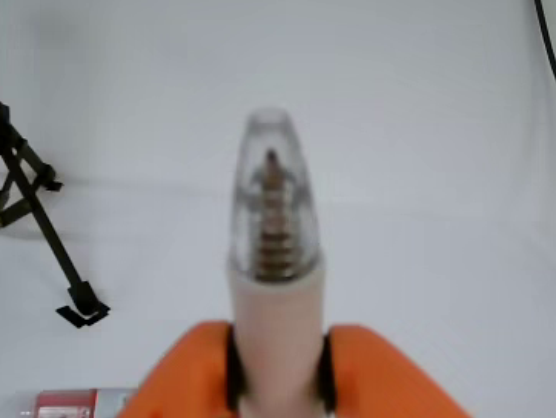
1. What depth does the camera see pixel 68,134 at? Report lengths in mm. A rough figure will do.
Around 444 mm.
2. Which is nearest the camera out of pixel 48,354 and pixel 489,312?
Pixel 48,354.
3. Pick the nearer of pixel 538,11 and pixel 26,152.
Pixel 26,152.
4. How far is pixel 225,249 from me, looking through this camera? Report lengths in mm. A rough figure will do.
Around 424 mm.
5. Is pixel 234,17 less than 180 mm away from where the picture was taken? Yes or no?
No.
